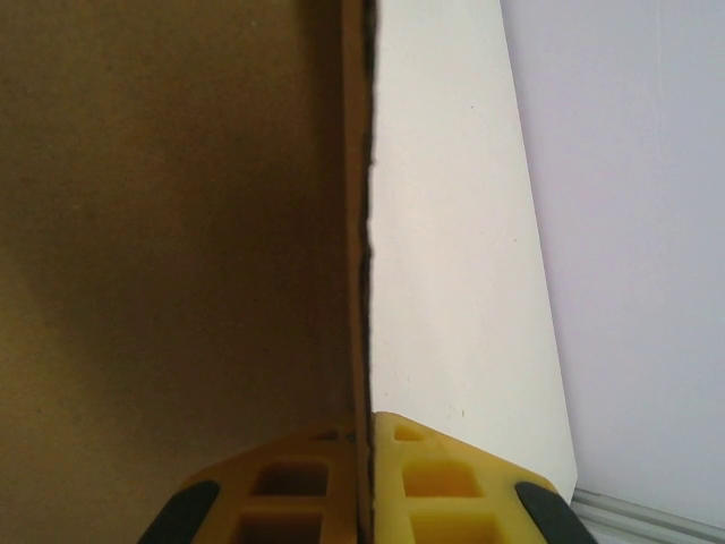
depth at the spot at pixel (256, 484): 0.065 m
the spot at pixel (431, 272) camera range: 0.297 m
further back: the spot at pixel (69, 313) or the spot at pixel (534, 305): the spot at pixel (534, 305)
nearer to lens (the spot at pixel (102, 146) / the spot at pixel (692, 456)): the spot at pixel (102, 146)
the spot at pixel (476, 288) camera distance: 0.353 m
